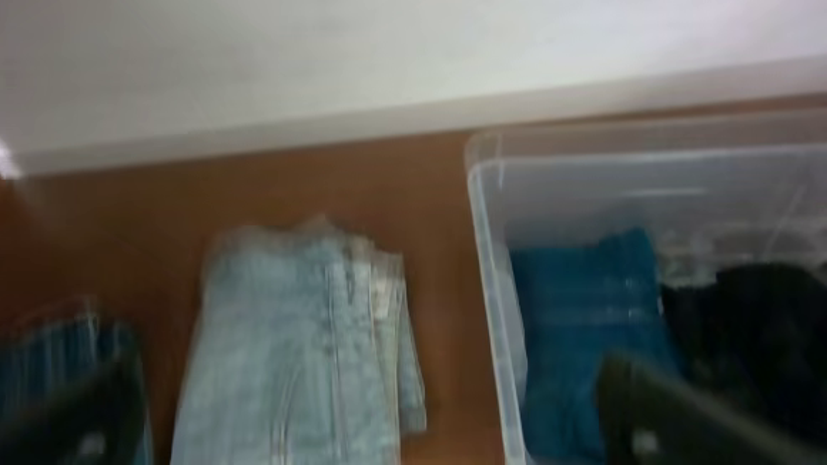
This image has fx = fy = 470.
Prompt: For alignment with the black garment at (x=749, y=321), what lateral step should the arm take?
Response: Right by 30.6 cm.

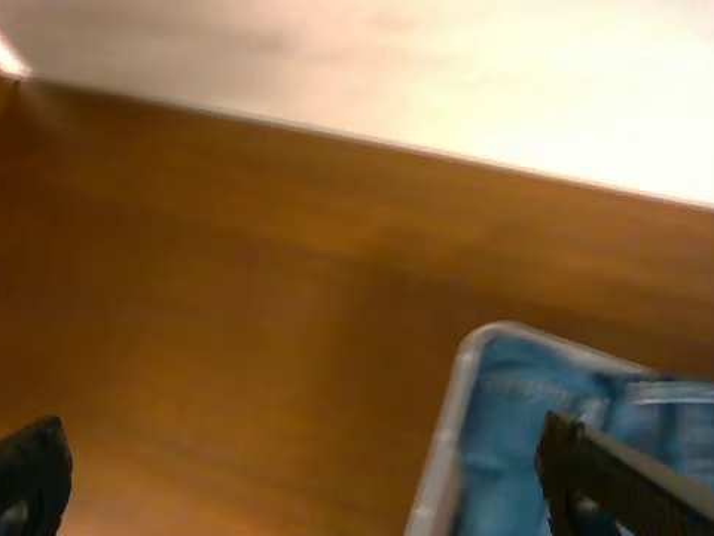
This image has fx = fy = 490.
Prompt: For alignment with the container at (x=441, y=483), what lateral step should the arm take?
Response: Right by 8.8 cm.

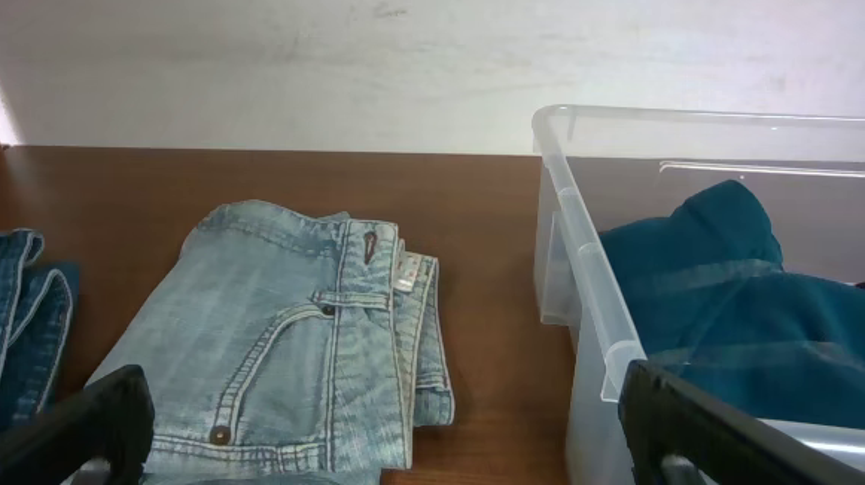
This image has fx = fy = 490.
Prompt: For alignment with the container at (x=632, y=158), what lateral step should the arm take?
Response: Right by 18.1 cm.

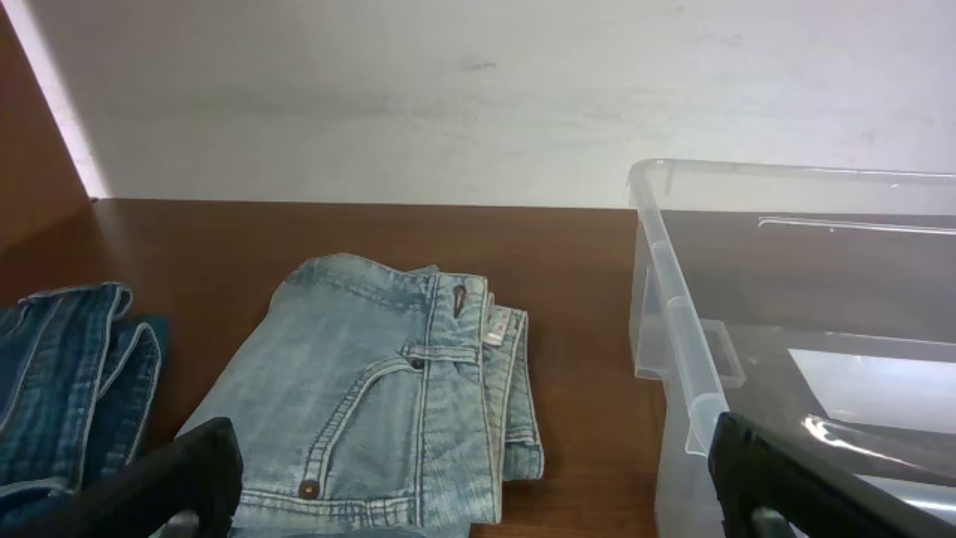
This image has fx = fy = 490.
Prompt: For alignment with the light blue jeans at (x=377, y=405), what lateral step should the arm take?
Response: Left by 6.0 cm.

